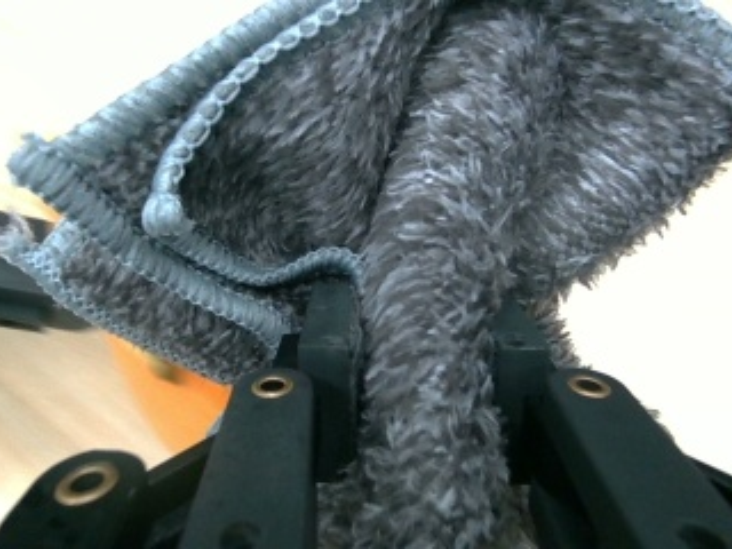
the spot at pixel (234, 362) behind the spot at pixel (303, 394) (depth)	2.2 cm
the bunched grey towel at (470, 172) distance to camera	8.4 cm
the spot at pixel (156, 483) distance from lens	6.3 cm
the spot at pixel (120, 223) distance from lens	7.8 cm
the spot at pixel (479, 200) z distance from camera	8.3 cm
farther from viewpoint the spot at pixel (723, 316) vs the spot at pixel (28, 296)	the spot at pixel (723, 316)
